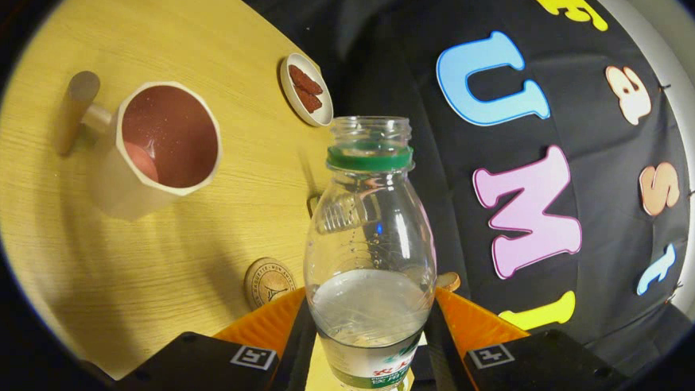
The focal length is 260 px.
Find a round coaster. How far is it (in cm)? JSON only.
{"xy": [269, 281], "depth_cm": 28.9}
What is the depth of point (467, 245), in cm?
62.7
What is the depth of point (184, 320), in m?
0.156
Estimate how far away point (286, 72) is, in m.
0.506
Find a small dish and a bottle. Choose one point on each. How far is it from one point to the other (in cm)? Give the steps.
Small dish: pixel (306, 89), depth ≈ 59.0 cm
Bottle: pixel (369, 258), depth ≈ 9.4 cm
Difference in the image plane ≈ 33.4 cm
Depth difference = 59.0 − 9.4 = 49.6 cm
Straight-line distance = √(difference in the image plane² + depth difference²) = √(33.4² + 49.6²) = 59.8 cm
